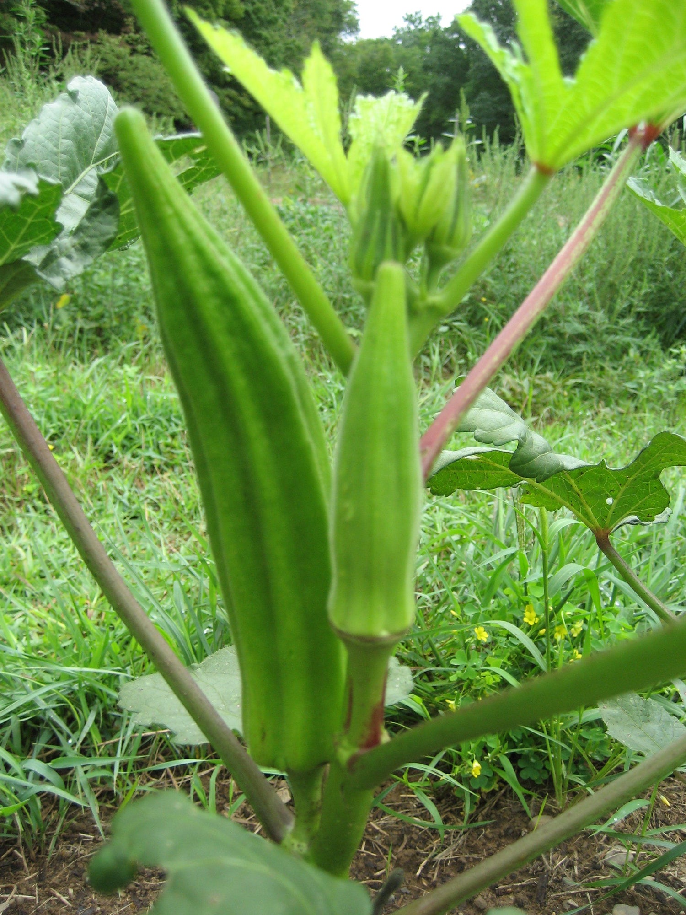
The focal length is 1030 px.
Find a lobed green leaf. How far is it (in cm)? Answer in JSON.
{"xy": [291, 100], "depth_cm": 22.8}
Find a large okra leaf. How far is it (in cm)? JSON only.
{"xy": [217, 691], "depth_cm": 38.4}
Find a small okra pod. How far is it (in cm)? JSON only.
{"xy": [377, 478], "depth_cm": 21.9}
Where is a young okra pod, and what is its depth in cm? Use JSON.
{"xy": [249, 462], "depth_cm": 25.5}
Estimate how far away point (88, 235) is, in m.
0.314
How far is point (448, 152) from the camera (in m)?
0.222
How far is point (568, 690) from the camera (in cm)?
19.6
